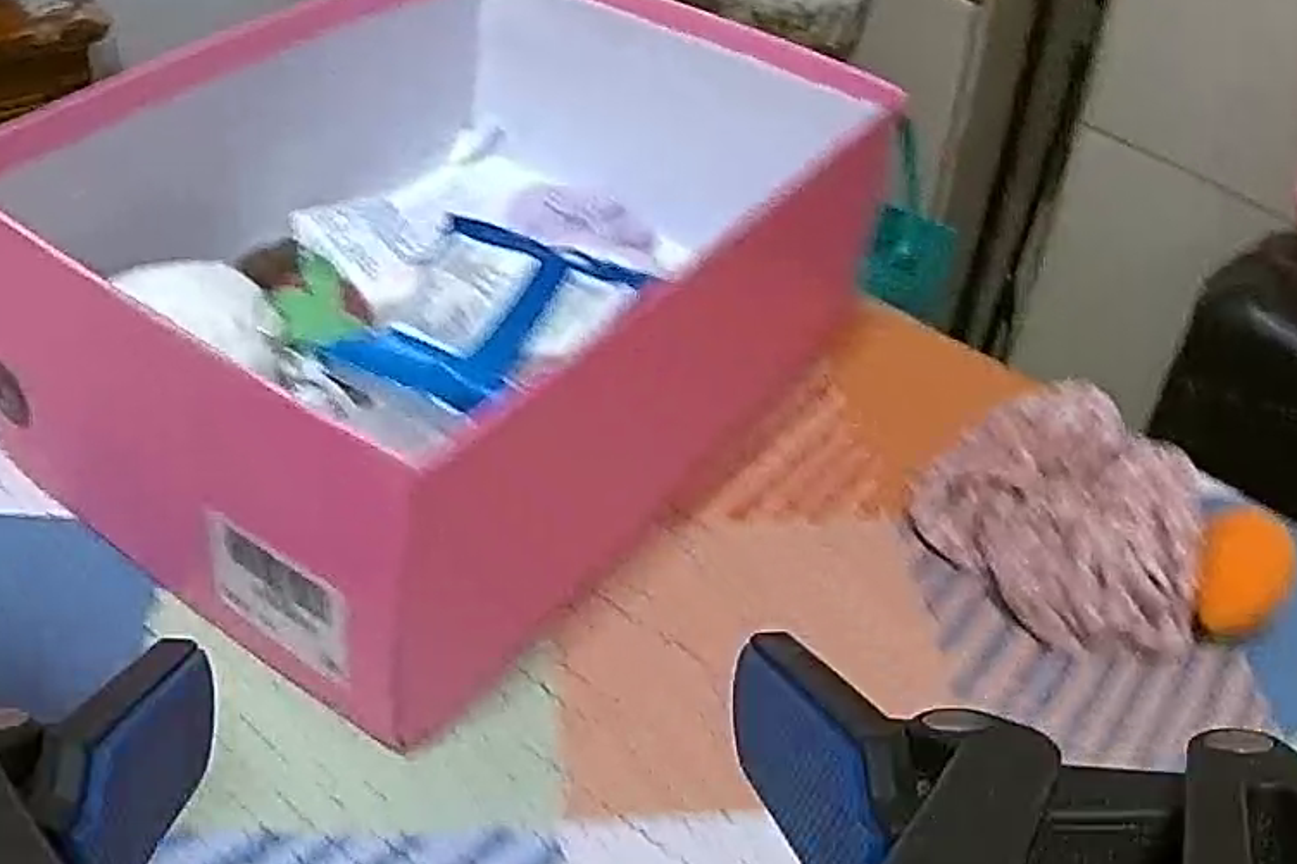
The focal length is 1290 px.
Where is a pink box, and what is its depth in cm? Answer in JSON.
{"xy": [490, 545], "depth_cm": 32.3}
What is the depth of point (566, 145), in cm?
57.0
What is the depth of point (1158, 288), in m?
1.08
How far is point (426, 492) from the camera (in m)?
0.28
